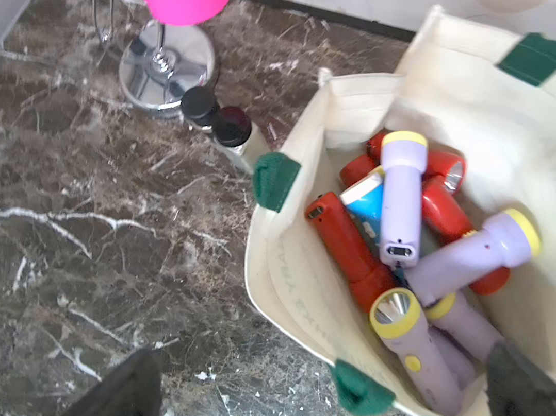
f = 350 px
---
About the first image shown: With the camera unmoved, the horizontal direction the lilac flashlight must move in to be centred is left.
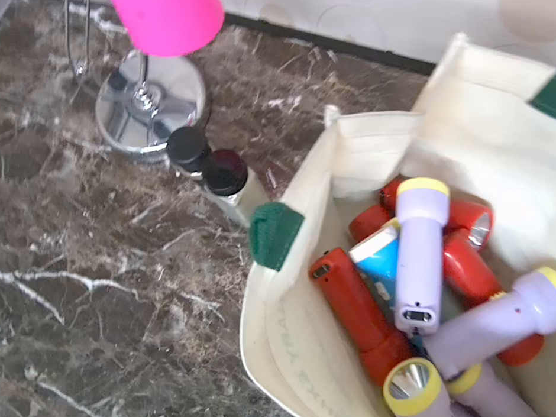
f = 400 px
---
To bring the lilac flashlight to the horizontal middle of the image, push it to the left.
